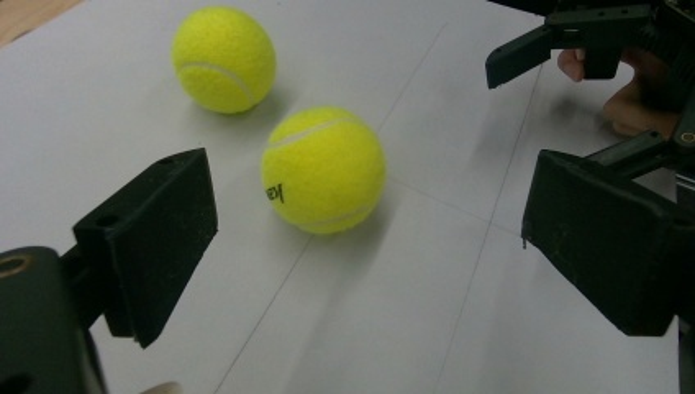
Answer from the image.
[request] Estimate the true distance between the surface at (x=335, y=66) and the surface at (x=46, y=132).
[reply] Roughly 0.211 metres.
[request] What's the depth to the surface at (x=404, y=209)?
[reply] Roughly 0.224 metres.
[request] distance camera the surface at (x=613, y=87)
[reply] Roughly 0.298 metres.
